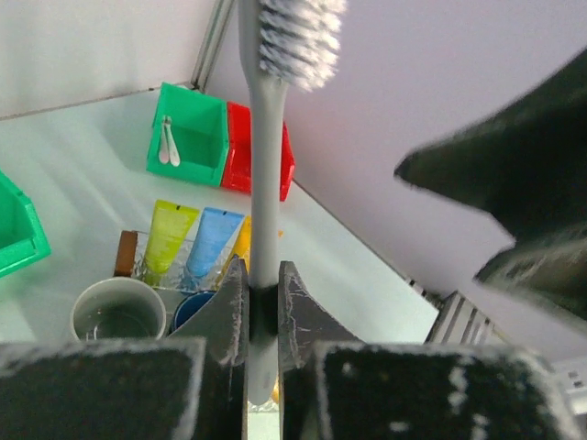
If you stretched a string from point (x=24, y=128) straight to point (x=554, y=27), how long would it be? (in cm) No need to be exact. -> 80 cm or so.
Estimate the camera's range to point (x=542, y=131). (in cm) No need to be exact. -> I'd say 18 cm.
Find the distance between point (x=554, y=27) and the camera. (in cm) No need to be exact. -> Roughly 56 cm from the viewpoint.
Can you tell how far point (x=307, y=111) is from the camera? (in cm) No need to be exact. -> I'd estimate 81 cm.
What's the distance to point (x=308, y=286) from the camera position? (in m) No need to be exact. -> About 0.64 m from the camera.
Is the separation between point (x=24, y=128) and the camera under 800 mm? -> yes
